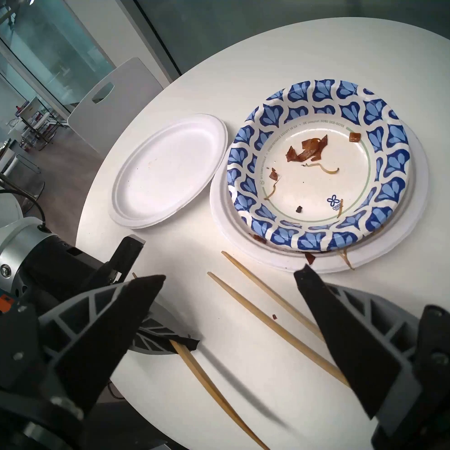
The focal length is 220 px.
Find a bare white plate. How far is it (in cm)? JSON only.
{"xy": [167, 171], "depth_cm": 40.0}
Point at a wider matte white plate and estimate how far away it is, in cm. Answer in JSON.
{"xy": [381, 251], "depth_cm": 18.0}
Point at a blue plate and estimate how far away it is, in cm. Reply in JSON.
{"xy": [315, 166], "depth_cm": 24.7}
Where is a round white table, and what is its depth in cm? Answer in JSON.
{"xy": [255, 56], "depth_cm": 50.9}
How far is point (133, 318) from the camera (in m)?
0.086
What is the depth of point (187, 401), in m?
0.199
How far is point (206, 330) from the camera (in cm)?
23.1
